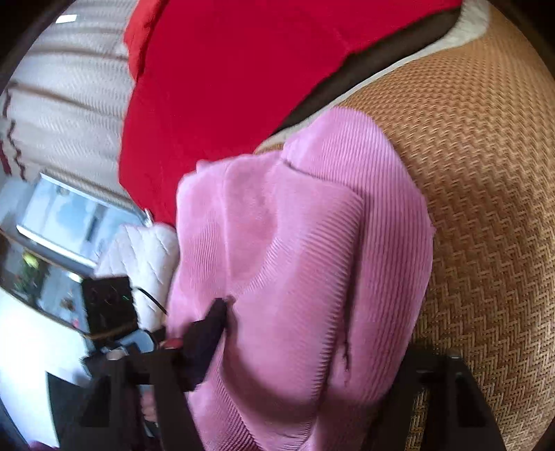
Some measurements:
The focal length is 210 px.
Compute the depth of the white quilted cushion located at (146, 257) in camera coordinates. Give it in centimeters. It's 65.6 cm away.
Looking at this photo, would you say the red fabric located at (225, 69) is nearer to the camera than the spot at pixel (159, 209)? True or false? True.
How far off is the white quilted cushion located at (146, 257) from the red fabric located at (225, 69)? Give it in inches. 25.4 in
